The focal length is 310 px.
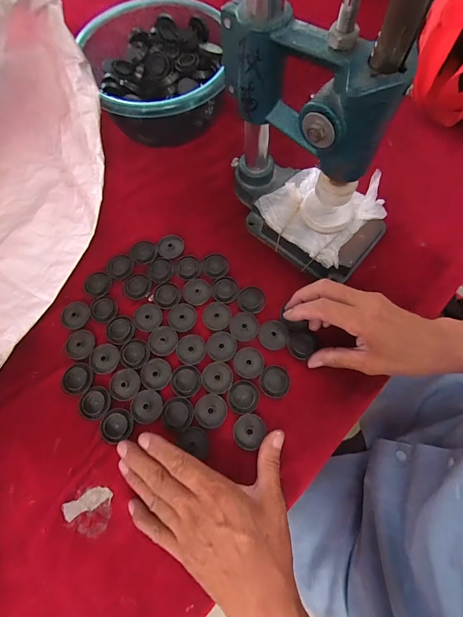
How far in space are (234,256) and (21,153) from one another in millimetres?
367

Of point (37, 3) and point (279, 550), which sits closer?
point (279, 550)

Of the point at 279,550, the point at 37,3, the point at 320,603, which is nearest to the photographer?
the point at 279,550

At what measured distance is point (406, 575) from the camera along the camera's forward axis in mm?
328

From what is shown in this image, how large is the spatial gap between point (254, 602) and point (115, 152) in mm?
497

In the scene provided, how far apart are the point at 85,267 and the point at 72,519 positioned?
26.4 centimetres

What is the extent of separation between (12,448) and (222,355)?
233mm

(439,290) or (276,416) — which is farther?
(439,290)

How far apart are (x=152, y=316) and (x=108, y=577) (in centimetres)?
24.4

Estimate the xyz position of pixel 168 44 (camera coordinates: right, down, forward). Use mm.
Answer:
(-88, -373, 419)

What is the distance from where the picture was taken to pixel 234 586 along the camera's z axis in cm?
24.7

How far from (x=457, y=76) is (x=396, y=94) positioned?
11.61 inches

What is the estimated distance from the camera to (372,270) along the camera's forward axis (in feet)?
1.229

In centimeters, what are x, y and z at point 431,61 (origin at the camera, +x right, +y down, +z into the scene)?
(29.3, -36.2, 43.3)

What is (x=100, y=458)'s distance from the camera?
324mm

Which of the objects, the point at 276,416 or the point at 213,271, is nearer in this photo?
the point at 276,416

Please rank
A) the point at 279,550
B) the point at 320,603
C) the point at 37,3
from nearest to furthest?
the point at 279,550
the point at 37,3
the point at 320,603

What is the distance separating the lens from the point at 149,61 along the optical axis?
1.359ft

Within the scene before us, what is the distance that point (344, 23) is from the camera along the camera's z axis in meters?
0.189

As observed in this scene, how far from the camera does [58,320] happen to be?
0.367 metres

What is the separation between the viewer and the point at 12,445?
33.0 centimetres

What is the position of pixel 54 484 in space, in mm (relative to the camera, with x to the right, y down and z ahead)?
(-175, 173, 320)
